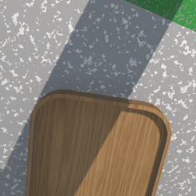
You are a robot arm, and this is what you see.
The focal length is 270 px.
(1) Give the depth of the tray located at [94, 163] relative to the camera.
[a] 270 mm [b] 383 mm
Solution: b
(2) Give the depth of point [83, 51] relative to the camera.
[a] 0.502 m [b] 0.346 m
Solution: b
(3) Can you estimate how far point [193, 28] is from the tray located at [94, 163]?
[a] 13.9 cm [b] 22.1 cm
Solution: b
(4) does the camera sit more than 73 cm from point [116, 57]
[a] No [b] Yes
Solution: a
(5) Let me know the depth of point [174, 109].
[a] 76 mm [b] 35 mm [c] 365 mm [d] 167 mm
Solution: c
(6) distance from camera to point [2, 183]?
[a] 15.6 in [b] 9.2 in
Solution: a
